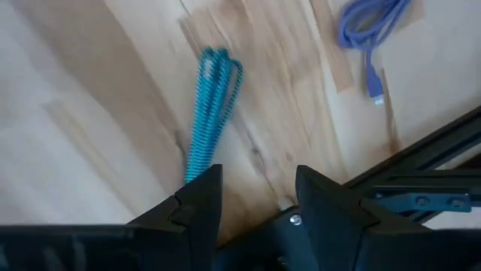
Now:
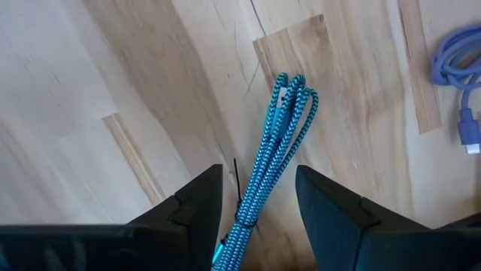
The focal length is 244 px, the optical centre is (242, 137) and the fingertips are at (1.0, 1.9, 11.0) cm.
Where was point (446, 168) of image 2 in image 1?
[363, 120]
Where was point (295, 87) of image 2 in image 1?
[218, 59]
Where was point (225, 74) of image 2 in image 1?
[156, 52]
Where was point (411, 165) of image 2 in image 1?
[335, 121]
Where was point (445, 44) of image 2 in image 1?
[345, 11]
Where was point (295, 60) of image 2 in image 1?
[219, 34]
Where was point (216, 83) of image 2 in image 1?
[149, 61]
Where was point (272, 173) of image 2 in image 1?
[210, 137]
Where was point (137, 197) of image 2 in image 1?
[92, 181]
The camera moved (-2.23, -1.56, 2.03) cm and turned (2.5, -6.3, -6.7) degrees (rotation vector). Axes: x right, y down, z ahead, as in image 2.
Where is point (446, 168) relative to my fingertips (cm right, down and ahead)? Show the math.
Match in image 1: (363, 120)
Lens distortion: small
With the camera's turn undone = (363, 120) rotated by (-2.5, 6.3, 6.7) degrees = (399, 147)
Disparity in x = 399 - 446 = -47 px
Pixels from centre = 399 - 242 = 157 px
Depth = (focal length × move right - pixels from centre × move ahead) / disparity = (244 × (-2.23) - 157 × 2.03) / (-47) = (-544.12 - 318.71) / (-47) = -862.83 / (-47) = 18.4 cm
Right of the camera ≈ 15.7 cm
Down from the camera ≈ 2.4 cm
From the fingertips = (right, down, depth) - fingertips = (15.7, 2.4, 18.4) - (1.0, 1.9, 11.0) = (14.7, 0.5, 7.4) cm
Between the fingers? no
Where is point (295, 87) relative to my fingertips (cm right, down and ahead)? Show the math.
Match in image 1: (218, 59)
Lens distortion: small
With the camera's turn undone = (218, 59) rotated by (-2.5, 6.3, 6.7) degrees = (253, 70)
Disparity in x = 253 - 295 = -42 px
Pixels from centre = 253 - 242 = 11 px
Depth = (focal length × move right - pixels from centre × move ahead) / disparity = (244 × (-2.23) - 11 × 2.03) / (-42) = (-544.12 - 22.33) / (-42) = -566.45 / (-42) = 13.5 cm
Right of the camera = (x - centre x) × depth / focal length = (295 - 242) × 13.5 / 244 = 2.9 cm
Down from the camera = (y - centre y) × depth / focal length = (87 - 137) × 13.5 / 244 = -2.8 cm
From the fingertips = (right, down, depth) - fingertips = (2.9, -2.8, 13.5) - (1.0, 1.9, 11.0) = (1.9, -4.7, 2.5) cm
Between the fingers? no
